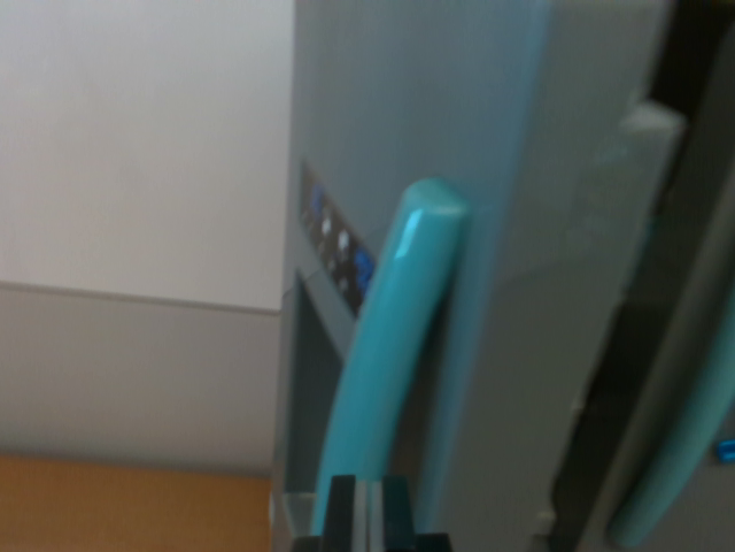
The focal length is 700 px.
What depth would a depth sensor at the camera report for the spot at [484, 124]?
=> 16.2 cm
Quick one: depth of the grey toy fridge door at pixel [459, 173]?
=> 17.3 cm
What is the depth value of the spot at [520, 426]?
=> 19.9 cm
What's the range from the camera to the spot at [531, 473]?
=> 21.4 cm
